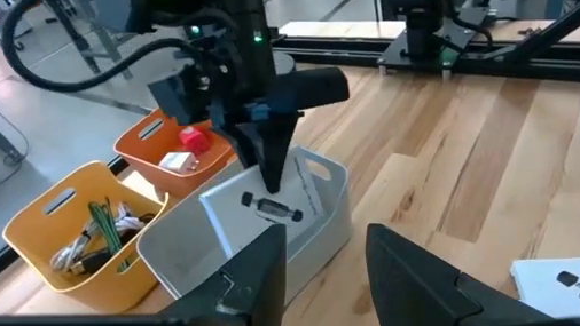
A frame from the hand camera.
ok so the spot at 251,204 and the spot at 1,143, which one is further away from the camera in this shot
The spot at 1,143.
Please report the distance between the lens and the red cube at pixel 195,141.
57.9 centimetres.
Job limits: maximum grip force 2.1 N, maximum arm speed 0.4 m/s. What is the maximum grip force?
The maximum grip force is 2.1 N.
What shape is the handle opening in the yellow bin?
It is an elongated slot with rounded ends.
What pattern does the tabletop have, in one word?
Woodgrain
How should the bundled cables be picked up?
Grip them gently around the bundle and lift slowly so they don't snag or tangle.
